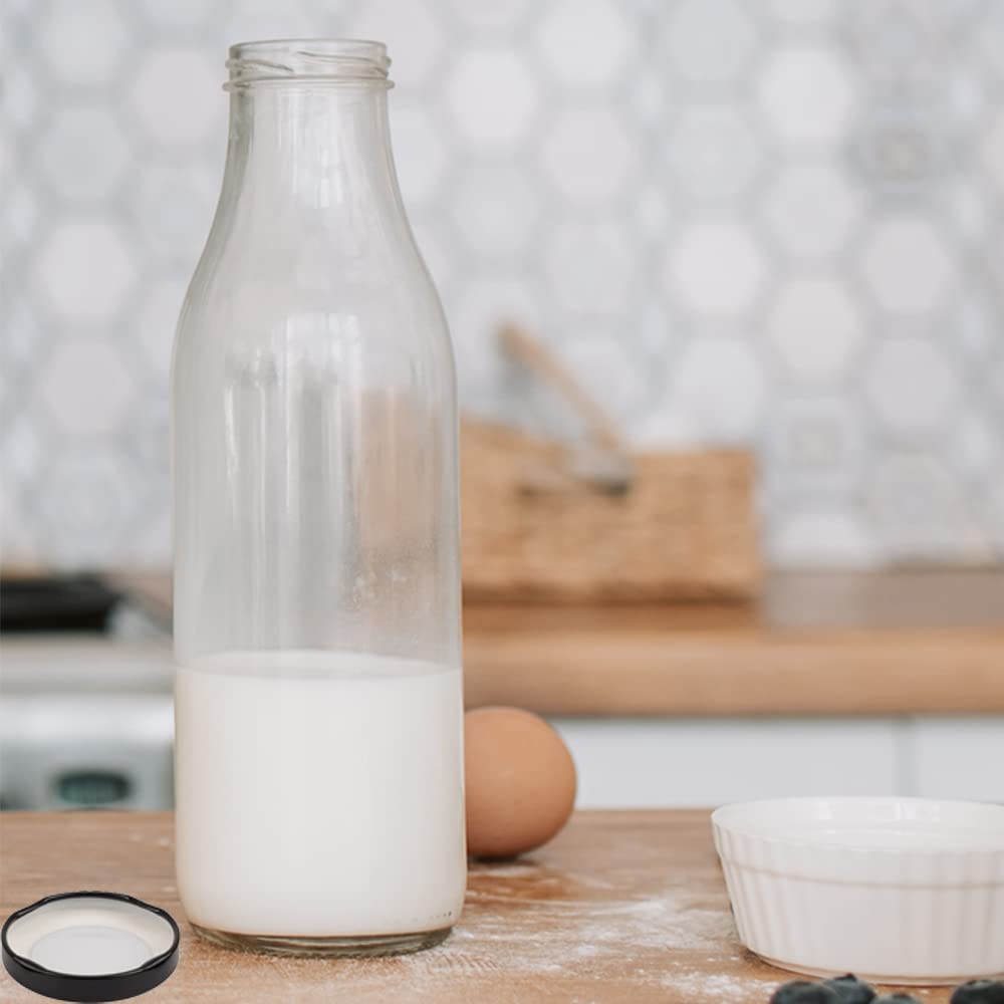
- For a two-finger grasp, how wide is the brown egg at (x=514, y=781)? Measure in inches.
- 1.9 inches
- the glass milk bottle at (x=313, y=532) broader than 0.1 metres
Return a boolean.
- false
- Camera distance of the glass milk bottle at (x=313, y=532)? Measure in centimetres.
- 70.9 centimetres
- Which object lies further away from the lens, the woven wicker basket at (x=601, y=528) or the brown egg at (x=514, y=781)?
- the woven wicker basket
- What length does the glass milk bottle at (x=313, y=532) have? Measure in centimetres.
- 25.7 centimetres
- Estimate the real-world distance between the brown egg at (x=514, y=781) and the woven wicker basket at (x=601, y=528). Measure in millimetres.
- 715 millimetres
